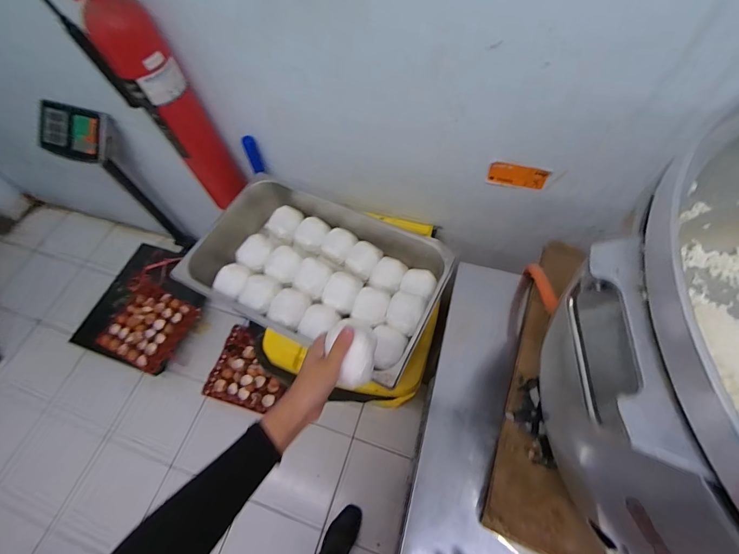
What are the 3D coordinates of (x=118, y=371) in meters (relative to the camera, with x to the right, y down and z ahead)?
(-1.092, 0.411, 1.563)

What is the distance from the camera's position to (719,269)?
428 mm

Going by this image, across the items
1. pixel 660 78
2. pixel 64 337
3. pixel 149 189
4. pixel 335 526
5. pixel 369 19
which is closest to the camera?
pixel 660 78

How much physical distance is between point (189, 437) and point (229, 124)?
120.4 centimetres

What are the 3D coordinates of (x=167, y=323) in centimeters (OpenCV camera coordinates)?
(-81.2, 18.6, 144.6)

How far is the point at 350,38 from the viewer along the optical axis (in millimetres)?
645

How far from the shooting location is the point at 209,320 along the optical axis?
1489mm

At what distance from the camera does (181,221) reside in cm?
160.5

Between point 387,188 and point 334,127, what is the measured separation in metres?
0.204

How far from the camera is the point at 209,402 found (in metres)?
1.466

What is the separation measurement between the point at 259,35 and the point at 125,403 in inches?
59.39

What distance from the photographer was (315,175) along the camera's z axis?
951mm

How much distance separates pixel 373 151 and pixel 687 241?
646mm

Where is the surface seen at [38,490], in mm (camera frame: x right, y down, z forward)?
(-1234, 796, 1338)

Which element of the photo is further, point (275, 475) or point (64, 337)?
point (64, 337)

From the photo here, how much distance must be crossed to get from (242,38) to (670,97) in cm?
74.2

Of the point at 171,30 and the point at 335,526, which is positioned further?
the point at 335,526

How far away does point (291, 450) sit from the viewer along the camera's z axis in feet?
4.263

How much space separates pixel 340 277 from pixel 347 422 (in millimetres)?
810

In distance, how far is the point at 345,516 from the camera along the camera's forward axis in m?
1.209

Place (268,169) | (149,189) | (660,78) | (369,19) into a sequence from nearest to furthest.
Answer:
(660,78)
(369,19)
(268,169)
(149,189)

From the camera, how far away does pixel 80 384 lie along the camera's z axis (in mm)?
1553
